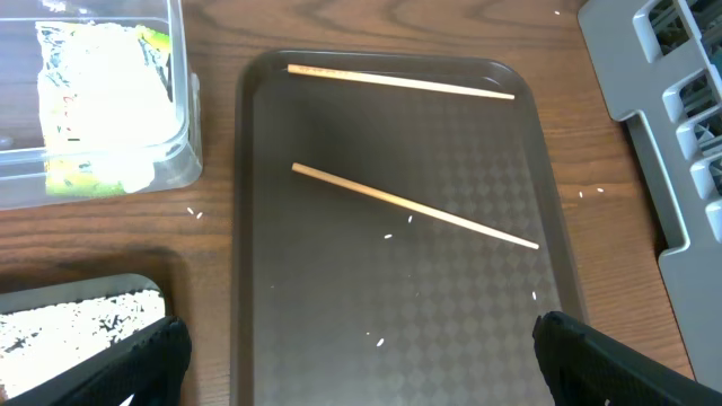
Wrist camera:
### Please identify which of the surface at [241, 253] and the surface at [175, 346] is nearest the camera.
The surface at [175, 346].

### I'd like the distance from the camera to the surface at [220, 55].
354 mm.

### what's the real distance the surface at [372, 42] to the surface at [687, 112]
315 mm.

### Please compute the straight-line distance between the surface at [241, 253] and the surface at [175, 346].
219 mm.

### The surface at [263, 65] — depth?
357 mm.

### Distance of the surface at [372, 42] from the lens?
392 mm.

